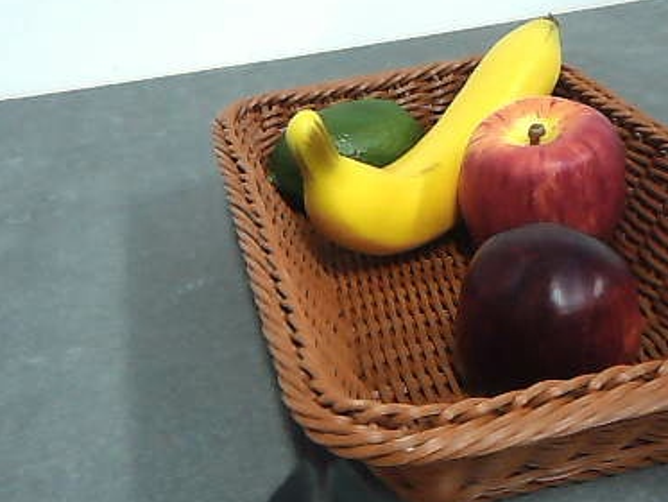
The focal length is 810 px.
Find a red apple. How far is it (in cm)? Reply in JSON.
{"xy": [541, 165], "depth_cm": 32.3}
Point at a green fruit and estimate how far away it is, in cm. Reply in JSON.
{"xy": [357, 133], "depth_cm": 40.6}
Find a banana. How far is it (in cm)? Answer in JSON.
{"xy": [425, 158], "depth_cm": 38.2}
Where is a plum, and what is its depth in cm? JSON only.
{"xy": [548, 307], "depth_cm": 26.1}
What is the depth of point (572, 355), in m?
0.264
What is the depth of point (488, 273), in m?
0.278
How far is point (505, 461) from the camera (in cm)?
24.1
